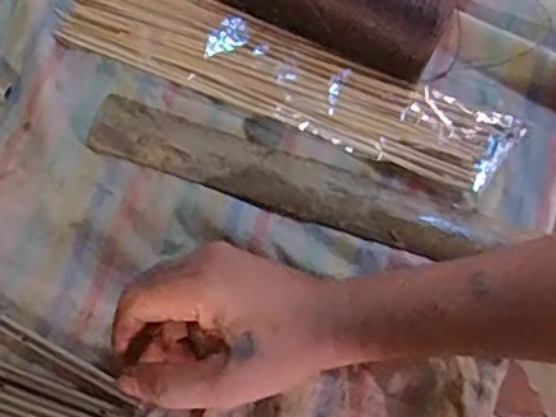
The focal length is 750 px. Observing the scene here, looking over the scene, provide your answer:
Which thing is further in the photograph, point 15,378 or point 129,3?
point 129,3

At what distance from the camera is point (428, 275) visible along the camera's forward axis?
397mm

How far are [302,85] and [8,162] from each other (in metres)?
0.19

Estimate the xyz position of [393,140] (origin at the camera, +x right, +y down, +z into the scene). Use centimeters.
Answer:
(7.4, -4.3, 47.7)

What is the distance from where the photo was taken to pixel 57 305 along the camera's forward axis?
1.469 ft

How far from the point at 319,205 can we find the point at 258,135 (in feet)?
0.20

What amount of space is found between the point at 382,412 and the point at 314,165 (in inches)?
6.16

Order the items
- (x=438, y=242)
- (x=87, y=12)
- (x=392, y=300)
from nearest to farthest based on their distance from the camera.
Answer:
(x=392, y=300) → (x=438, y=242) → (x=87, y=12)

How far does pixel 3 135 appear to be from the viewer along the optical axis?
0.48 metres

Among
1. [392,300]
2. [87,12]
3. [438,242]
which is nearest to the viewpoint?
[392,300]

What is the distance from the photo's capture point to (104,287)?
452 millimetres

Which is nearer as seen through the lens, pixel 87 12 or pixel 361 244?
pixel 361 244

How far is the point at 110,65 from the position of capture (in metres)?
0.50

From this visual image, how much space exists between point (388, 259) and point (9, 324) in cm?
22.8

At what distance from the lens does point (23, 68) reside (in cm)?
49.9

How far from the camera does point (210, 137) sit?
482mm

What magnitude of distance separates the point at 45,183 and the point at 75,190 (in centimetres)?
1.9

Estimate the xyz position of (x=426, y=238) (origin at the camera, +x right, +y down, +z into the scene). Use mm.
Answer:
(92, 18, 463)

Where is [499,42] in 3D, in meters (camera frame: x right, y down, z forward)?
(0.146, -0.109, 0.492)

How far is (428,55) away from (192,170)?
0.548 ft

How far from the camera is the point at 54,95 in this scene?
0.49m

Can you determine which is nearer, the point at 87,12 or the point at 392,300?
the point at 392,300

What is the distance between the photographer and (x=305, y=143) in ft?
1.59
